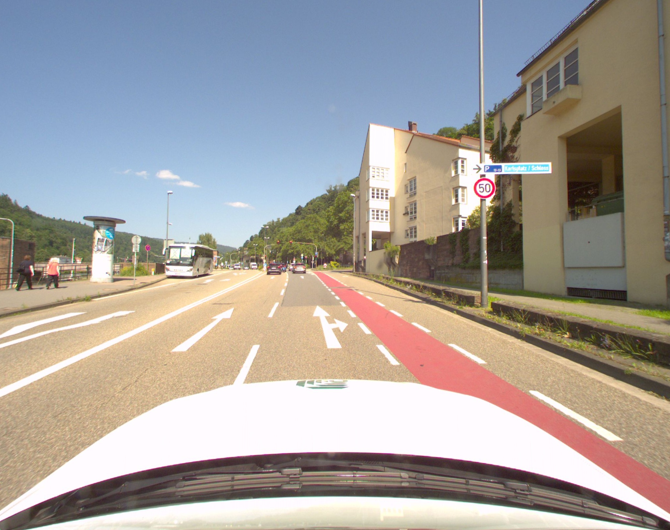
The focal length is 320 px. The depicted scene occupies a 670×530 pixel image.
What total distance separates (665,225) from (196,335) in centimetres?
1170

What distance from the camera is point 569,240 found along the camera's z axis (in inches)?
454

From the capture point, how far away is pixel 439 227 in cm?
3184

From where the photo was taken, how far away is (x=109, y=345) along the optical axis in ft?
18.7

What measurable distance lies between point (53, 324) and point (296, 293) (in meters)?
9.15

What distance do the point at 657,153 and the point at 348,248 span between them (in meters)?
55.3

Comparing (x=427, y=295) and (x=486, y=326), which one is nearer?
(x=486, y=326)

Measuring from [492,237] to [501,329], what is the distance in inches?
449

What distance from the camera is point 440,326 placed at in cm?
739

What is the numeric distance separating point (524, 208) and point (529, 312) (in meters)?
8.48

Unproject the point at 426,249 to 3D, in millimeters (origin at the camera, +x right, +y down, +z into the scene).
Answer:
(6685, -1160, 23906)

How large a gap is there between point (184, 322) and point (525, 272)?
13.0 m

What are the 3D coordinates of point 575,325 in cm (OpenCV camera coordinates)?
(403, 99, 559)

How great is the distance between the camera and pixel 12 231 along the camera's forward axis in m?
15.6

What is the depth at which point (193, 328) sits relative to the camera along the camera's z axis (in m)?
7.21

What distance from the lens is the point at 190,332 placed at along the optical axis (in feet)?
22.2

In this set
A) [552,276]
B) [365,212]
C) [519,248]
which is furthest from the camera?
[365,212]

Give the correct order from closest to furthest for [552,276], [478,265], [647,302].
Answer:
[647,302]
[552,276]
[478,265]

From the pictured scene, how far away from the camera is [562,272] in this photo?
1187 cm

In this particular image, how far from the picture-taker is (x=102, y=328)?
24.1ft

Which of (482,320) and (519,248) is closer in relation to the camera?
(482,320)

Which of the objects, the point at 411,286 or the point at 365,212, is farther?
the point at 365,212

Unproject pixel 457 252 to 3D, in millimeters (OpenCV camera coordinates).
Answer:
(7663, -795, 20496)
